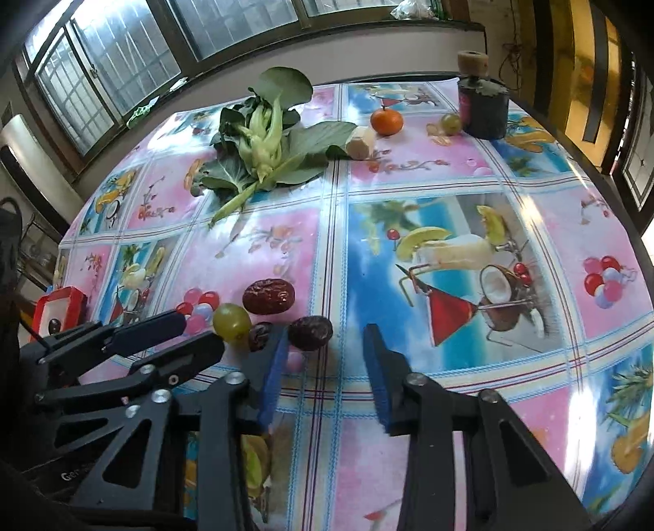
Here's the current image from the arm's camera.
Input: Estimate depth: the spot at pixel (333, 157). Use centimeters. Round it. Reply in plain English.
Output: In this image, the depth of the spot at pixel (333, 157) is roughly 20 cm.
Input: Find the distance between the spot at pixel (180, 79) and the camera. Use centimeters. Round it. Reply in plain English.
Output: The depth of the spot at pixel (180, 79) is 82 cm.
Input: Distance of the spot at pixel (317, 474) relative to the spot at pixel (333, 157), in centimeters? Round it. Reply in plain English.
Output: Between the spot at pixel (333, 157) and the spot at pixel (317, 474), the distance is 22 cm.
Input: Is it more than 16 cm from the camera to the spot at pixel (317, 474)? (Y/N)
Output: N.
